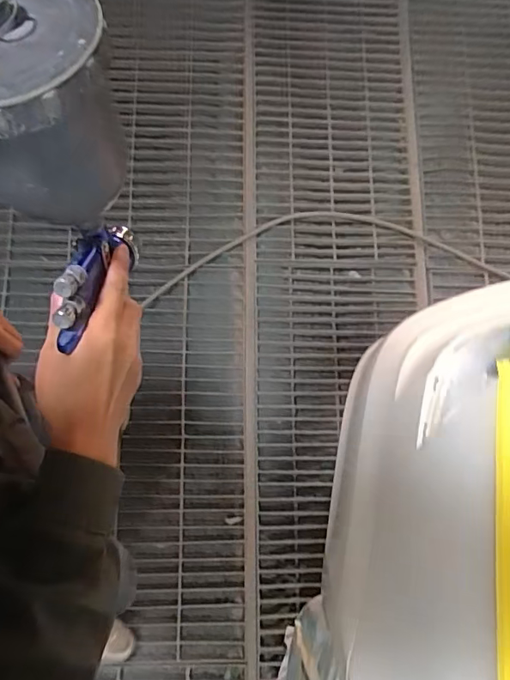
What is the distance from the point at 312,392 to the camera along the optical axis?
1523 mm

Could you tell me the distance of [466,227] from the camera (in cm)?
174.6

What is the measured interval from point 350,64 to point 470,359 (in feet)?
5.246

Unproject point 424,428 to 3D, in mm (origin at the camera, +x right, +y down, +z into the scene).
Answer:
(248, 131, 726)

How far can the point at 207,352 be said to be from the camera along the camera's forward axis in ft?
4.962

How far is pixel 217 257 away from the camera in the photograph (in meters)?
1.609

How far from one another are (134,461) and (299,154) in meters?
1.175

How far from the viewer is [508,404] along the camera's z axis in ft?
1.920

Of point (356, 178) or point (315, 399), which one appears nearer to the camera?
point (315, 399)

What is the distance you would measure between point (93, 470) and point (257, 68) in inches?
71.24

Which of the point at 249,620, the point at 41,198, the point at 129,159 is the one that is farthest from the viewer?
the point at 129,159

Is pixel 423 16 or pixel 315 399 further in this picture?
pixel 423 16

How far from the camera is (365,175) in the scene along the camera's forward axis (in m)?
1.778

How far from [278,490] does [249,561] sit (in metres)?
0.215

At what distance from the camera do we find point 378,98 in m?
1.877

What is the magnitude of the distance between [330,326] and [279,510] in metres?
0.608

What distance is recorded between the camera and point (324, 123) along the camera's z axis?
179.9 centimetres

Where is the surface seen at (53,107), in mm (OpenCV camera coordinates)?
(-97, -111, 240)

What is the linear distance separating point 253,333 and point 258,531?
59.3 cm

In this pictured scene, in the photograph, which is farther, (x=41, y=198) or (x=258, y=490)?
(x=258, y=490)

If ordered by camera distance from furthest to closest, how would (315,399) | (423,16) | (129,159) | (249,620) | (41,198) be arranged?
(423,16), (129,159), (315,399), (249,620), (41,198)

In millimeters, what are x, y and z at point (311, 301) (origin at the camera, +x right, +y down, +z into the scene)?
(182, -120, 1639)

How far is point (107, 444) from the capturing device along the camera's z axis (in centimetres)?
36.7
